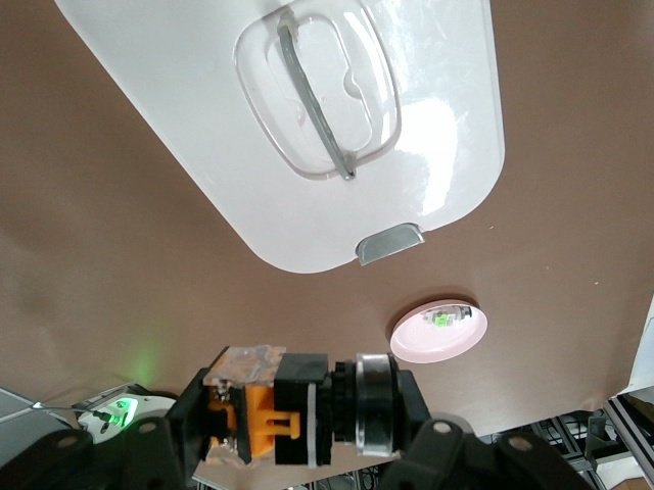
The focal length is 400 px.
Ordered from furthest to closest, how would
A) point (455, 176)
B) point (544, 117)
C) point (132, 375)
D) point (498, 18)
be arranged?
1. point (132, 375)
2. point (544, 117)
3. point (498, 18)
4. point (455, 176)

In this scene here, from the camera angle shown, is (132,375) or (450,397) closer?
(132,375)

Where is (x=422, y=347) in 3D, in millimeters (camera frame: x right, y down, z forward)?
(179, 191, 769)

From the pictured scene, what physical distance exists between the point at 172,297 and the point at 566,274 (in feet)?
2.157

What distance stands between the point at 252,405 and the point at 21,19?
415 mm

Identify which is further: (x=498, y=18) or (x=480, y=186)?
(x=498, y=18)

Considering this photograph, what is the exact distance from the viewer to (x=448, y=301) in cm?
68.0

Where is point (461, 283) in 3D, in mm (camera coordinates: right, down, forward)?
(220, 57, 665)

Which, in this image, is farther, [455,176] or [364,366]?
[455,176]

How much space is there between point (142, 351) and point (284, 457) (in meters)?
0.651

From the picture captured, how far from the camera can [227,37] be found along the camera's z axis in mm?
240

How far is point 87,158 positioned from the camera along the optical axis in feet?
1.433

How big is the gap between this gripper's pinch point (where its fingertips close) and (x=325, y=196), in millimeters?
195

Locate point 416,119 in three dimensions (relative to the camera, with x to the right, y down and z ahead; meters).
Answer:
(0.063, -0.095, 0.291)

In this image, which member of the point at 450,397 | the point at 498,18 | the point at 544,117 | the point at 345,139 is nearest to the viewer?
the point at 345,139

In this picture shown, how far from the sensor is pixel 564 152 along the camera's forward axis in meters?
0.509

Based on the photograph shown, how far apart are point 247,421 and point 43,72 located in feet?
1.368

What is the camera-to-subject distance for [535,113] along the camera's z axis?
46.6cm

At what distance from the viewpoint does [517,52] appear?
1.364ft

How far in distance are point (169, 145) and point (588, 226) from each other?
611mm

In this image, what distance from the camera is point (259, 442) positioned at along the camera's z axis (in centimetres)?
12.6

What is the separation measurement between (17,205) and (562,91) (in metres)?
0.651

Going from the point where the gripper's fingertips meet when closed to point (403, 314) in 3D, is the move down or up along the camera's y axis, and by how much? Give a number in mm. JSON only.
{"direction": "down", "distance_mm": 55}

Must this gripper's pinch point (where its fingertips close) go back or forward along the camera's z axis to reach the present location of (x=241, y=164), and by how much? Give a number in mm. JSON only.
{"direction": "forward", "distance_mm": 136}

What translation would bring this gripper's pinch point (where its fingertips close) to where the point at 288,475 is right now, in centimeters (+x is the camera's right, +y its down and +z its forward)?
(-11.6, 62.5, 103.2)

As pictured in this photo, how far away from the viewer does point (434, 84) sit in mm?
275

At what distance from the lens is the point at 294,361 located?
13.8 centimetres
